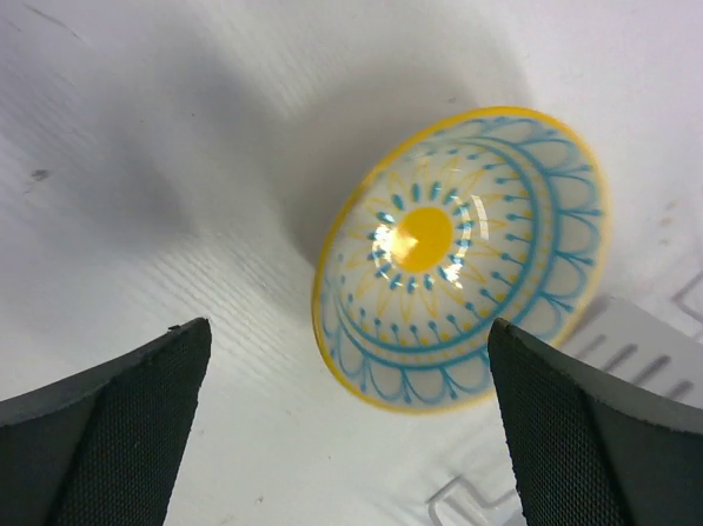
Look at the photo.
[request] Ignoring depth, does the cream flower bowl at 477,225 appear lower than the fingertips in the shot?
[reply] No.
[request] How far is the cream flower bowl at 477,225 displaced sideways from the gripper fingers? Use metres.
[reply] For the cream flower bowl at 477,225: 0.059 m right.
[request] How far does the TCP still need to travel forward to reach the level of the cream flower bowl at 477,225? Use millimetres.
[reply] Around 79 mm forward.
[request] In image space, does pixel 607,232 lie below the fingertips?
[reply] No.
